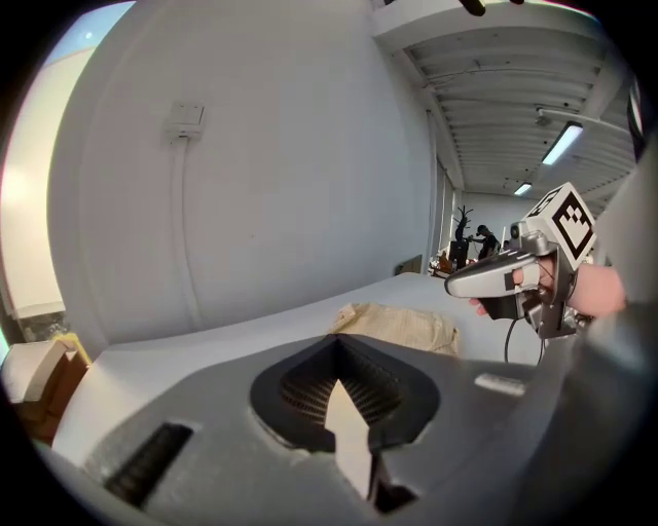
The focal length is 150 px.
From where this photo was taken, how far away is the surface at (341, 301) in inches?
18.5

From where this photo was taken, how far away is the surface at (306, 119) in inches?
16.2

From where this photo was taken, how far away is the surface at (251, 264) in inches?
15.7

